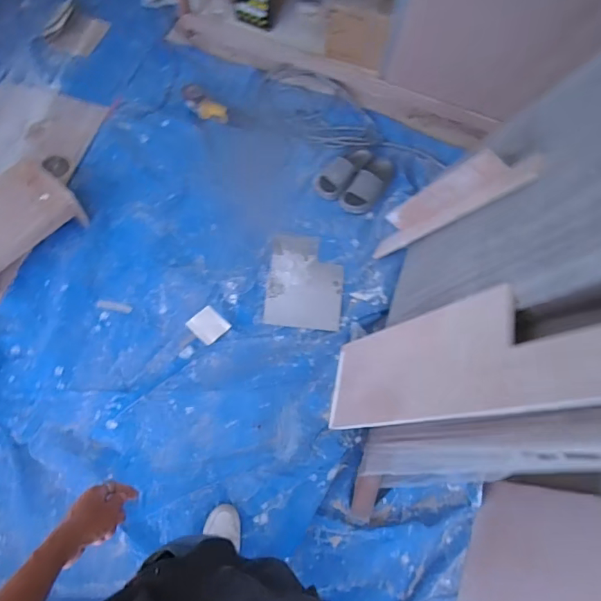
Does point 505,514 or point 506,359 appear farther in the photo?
point 505,514

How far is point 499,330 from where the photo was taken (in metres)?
0.981

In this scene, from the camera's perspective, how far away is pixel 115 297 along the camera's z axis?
157.0 centimetres

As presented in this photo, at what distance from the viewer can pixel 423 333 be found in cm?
118.5

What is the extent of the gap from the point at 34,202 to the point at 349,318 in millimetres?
1098

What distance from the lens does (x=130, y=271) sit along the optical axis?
1618 mm

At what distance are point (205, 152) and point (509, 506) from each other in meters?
1.601

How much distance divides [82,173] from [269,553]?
1.468m

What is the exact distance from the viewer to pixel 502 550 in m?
1.262

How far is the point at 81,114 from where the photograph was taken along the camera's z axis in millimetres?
1924

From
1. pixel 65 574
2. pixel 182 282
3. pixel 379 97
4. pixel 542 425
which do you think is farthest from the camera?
pixel 379 97

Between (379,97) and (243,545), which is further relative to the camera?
(379,97)

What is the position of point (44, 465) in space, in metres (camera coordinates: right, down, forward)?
(-0.725, 0.468, 1.339)

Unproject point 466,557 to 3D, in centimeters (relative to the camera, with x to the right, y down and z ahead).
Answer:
(46.9, 72.8, 133.6)

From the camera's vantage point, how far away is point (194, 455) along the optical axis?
1380 millimetres

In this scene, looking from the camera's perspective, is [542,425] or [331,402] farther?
[331,402]

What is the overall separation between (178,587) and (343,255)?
53.05 inches

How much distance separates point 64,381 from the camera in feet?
4.676

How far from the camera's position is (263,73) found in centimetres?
192.9

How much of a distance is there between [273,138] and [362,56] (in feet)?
1.889

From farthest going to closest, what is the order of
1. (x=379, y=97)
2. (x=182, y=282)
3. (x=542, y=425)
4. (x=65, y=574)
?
1. (x=379, y=97)
2. (x=182, y=282)
3. (x=65, y=574)
4. (x=542, y=425)

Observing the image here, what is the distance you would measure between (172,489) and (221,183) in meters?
1.108

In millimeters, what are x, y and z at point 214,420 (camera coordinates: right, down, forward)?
(-252, 354, 1391)
